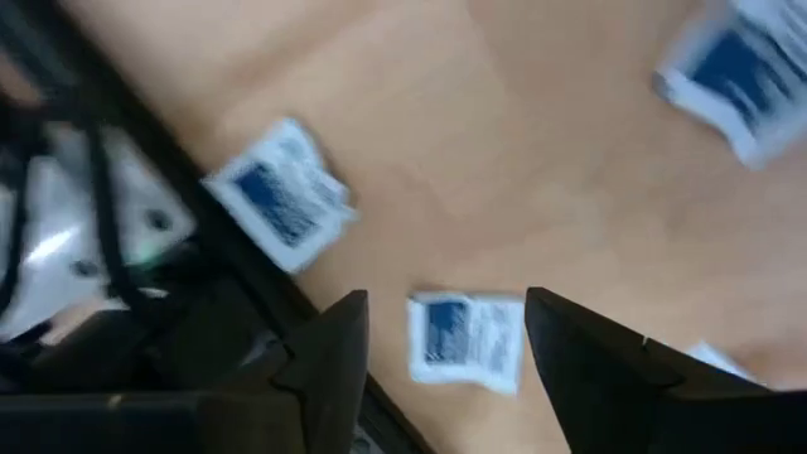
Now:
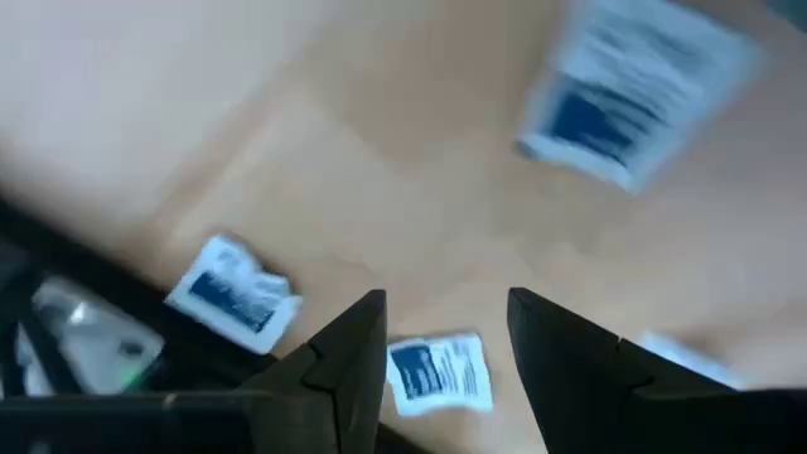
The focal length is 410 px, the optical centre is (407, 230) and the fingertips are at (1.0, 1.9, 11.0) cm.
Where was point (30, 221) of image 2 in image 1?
[95, 52]
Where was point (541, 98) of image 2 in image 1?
[696, 31]
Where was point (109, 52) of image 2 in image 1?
out of view
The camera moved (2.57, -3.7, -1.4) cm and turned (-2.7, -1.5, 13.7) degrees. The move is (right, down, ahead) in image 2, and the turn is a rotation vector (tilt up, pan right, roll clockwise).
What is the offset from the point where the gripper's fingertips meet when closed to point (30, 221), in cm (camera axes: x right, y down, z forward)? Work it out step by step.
Same point in image 1: (95, 52)
Lens distortion: small
Without the rotation = (95, 52) rotated by (2.7, 1.5, -13.7) degrees = (71, 111)
Shift in y = 111 - 221 = -110 px
Pixels from centre = 111 - 230 = -119 px
Depth = (focal length * move down - pixels from centre * move ahead) / shift = (410 * (-3.7) - (-119) * (-1.4)) / (-110) = (-1517 - 166.6) / (-110) = -1683.6 / (-110) = 15.3 cm
Right of the camera: about -14.2 cm
Down from the camera: about -0.4 cm
Offset = (right, down, depth) - fingertips = (-14.2, -0.4, 15.3) - (1.0, 1.9, 11.0) = (-15.2, -2.3, 4.3) cm
Between the fingers? no
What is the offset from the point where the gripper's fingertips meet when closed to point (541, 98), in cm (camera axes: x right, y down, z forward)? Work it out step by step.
Same point in image 1: (696, 31)
Lens distortion: small
Without the rotation = (696, 31) rotated by (2.7, 1.5, -13.7) degrees = (660, -65)
Shift in y = -65 - 98 = -163 px
Pixels from centre = -65 - 230 = -295 px
Depth = (focal length * move down - pixels from centre * move ahead) / shift = (410 * (-3.7) - (-295) * (-1.4)) / (-163) = (-1517 - 413) / (-163) = -1930 / (-163) = 11.8 cm
Right of the camera = (x - centre x) * depth / focal length = (541 - 407) * 11.8 / 410 = 3.9 cm
Down from the camera = (y - centre y) * depth / focal length = (98 - 230) * 11.8 / 410 = -3.8 cm
Offset = (right, down, depth) - fingertips = (3.9, -3.8, 11.8) - (1.0, 1.9, 11.0) = (2.9, -5.7, 0.8) cm
Between the fingers? no
